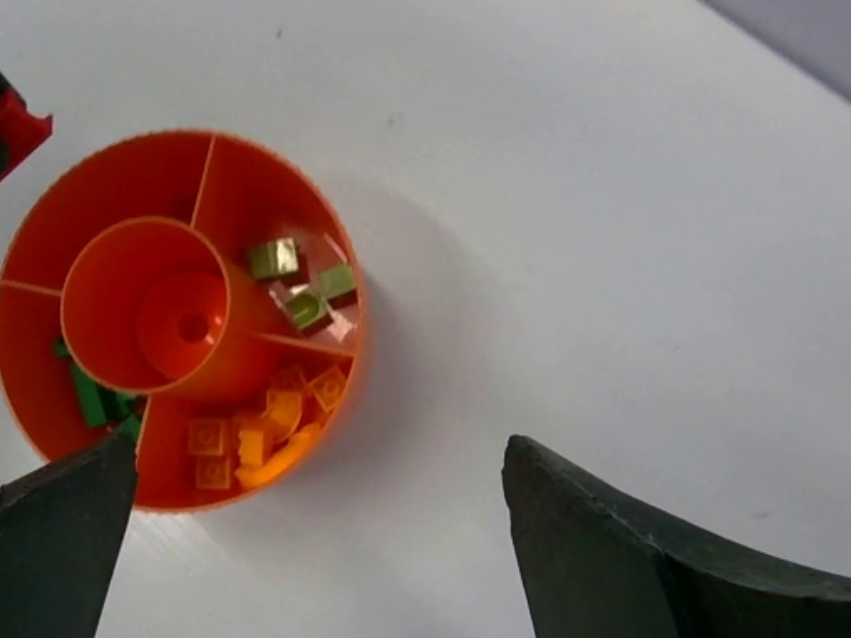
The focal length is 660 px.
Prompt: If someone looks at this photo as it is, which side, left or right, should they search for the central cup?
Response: Left

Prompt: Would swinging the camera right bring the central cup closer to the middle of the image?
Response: No

